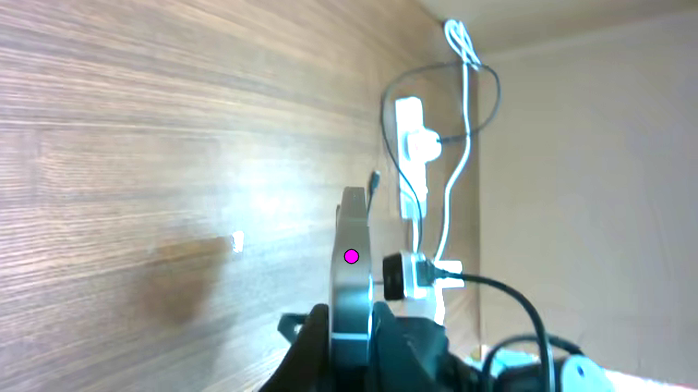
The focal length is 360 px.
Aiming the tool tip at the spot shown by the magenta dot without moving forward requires 0 in to the right and 1 in up.
